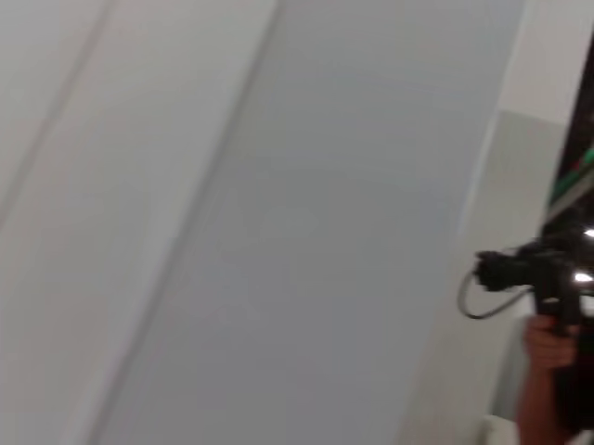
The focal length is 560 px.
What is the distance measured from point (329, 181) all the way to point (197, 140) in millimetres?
198

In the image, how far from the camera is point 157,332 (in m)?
0.792

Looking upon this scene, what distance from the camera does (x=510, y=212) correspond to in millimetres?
1703

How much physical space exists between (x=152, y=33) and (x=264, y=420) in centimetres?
49.3

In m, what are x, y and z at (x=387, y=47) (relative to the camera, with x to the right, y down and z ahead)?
(0.147, -0.271, 0.868)

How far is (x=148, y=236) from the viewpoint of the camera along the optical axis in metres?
0.723

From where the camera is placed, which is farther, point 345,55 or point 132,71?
point 345,55

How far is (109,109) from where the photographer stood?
0.556 meters

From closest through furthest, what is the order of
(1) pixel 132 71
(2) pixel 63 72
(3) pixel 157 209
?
(2) pixel 63 72 → (1) pixel 132 71 → (3) pixel 157 209

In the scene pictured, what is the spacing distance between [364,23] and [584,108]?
10.657 ft

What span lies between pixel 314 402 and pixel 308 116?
0.412 meters

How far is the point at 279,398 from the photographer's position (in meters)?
0.751

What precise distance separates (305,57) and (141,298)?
440 mm

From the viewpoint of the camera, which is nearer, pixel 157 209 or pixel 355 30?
pixel 157 209

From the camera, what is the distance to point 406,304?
0.760 metres

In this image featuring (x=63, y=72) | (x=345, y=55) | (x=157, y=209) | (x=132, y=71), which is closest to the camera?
(x=63, y=72)

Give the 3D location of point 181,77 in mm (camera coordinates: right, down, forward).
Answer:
(-131, -177, 678)

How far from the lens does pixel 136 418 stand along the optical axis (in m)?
0.765

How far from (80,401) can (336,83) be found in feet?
1.852

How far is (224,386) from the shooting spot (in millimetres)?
764

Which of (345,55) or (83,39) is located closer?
(83,39)

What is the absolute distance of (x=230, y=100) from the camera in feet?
2.777

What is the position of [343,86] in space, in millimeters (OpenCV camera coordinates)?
(80, -210, 859)
